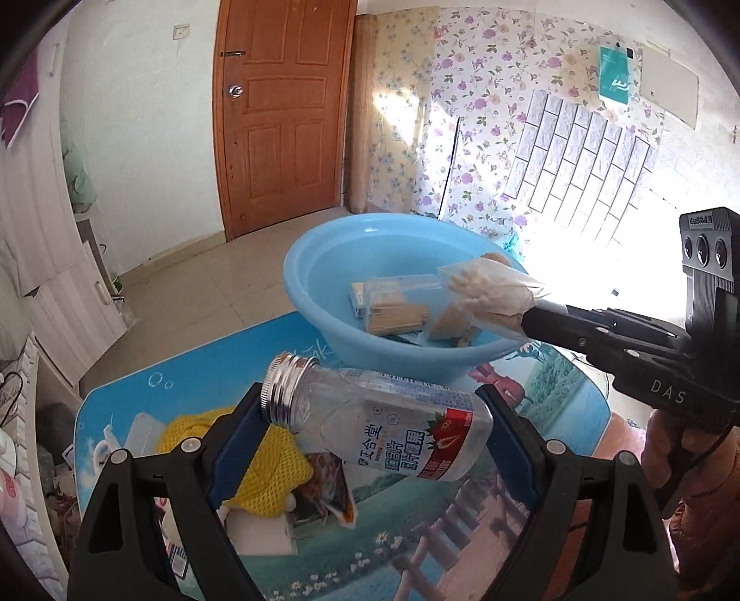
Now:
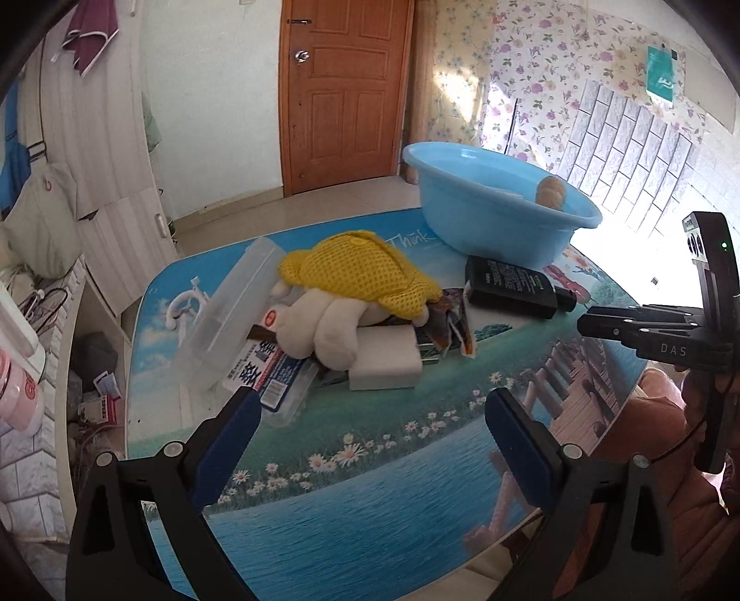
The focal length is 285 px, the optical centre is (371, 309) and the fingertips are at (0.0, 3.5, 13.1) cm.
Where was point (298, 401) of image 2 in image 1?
[194, 574]
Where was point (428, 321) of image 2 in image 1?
[296, 507]
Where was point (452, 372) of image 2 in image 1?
[334, 536]
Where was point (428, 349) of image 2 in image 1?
[305, 521]
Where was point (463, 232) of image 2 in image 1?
[354, 360]
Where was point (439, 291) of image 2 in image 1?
[309, 472]
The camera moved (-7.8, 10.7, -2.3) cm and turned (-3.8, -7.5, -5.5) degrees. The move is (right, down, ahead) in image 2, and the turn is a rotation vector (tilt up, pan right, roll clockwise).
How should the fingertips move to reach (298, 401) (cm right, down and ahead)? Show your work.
In image 1: (194, 574)
Lens distortion: too large to triangulate
Estimated depth ≈ 14.9 cm
Right of the camera ≈ -4.1 cm
Down from the camera ≈ 5.2 cm
Offset = (right, down, depth) - fingertips = (-4.1, 5.2, 14.9) - (0.0, 3.5, 13.1) = (-4.1, 1.7, 1.8) cm
Between the fingers? no
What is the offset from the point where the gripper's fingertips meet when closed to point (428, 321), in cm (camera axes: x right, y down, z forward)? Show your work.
In image 1: (296, 507)
Lens distortion: too large to triangulate
Estimated depth ≈ 19.3 cm
Right of the camera = (x - centre x) * depth / focal length = (428 - 371) * 19.3 / 285 = 3.9 cm
Down from the camera = (y - centre y) * depth / focal length = (321 - 309) * 19.3 / 285 = 0.8 cm
Offset = (right, down, depth) - fingertips = (3.9, 0.8, 19.3) - (0.0, 3.5, 13.1) = (3.9, -2.7, 6.2) cm
Between the fingers? no
